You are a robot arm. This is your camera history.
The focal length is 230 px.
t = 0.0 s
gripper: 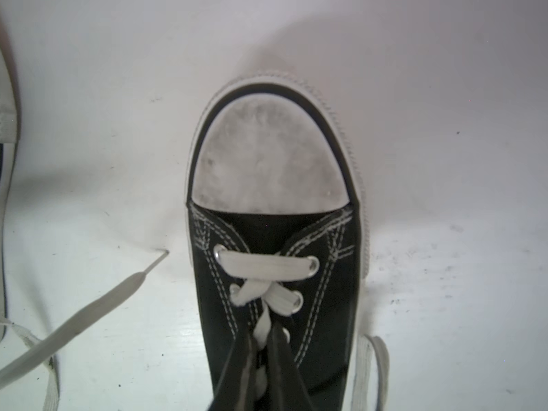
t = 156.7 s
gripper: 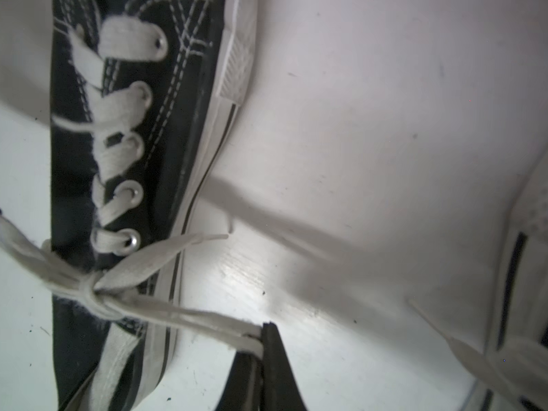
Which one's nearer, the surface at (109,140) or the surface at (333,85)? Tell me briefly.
The surface at (109,140), by the look of it.
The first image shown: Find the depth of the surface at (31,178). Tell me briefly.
Maybe 15.4cm.
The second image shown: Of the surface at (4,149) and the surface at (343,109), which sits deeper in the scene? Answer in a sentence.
The surface at (4,149) sits farther back.
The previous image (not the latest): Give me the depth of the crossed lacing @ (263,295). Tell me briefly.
About 9.1cm from the camera.
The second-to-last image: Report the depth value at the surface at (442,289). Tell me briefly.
About 14.4cm from the camera.
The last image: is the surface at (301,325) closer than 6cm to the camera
no
